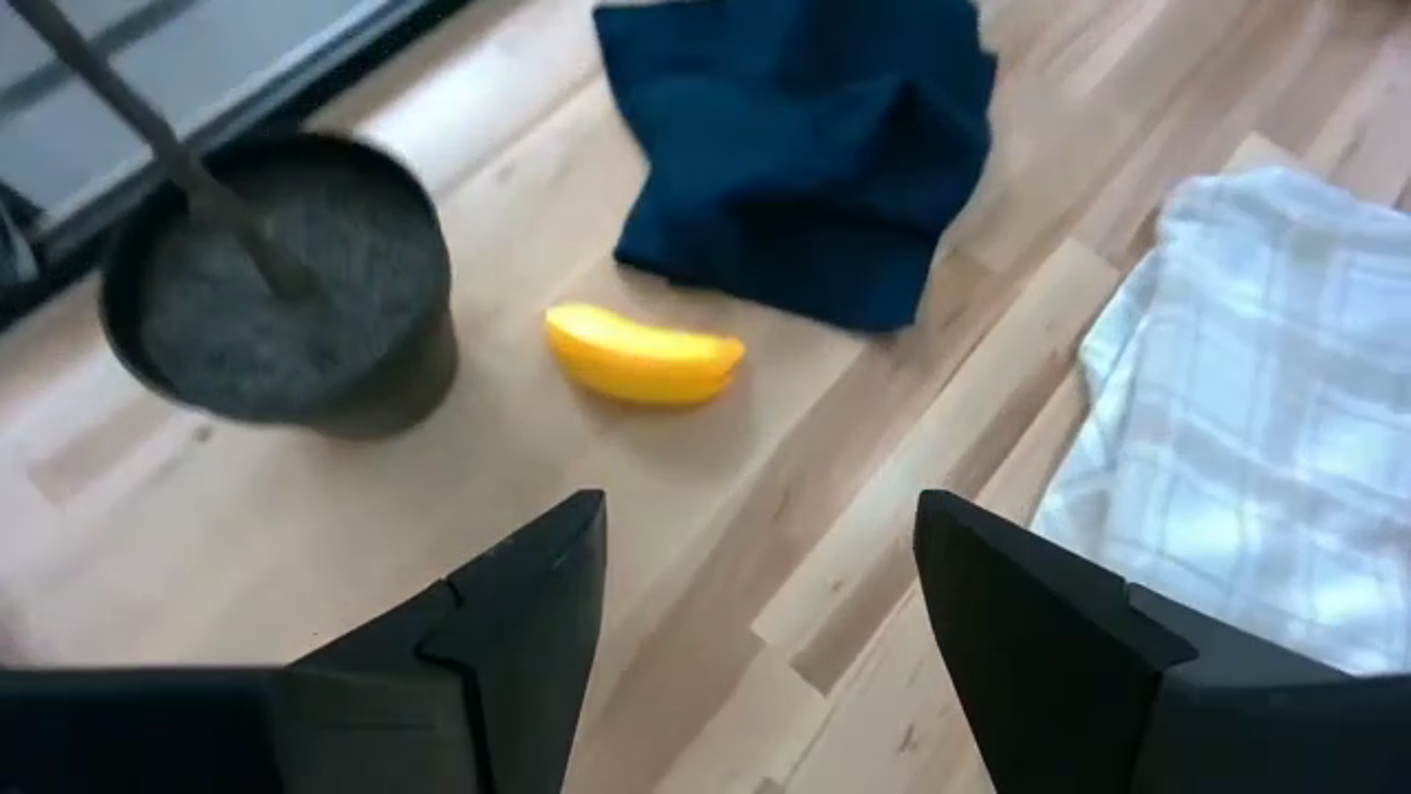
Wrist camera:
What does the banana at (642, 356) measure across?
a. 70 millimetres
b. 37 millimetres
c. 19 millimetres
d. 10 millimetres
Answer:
b. 37 millimetres
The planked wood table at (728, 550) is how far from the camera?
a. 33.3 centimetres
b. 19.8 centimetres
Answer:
a. 33.3 centimetres
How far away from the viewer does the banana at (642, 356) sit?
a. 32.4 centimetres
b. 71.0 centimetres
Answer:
a. 32.4 centimetres
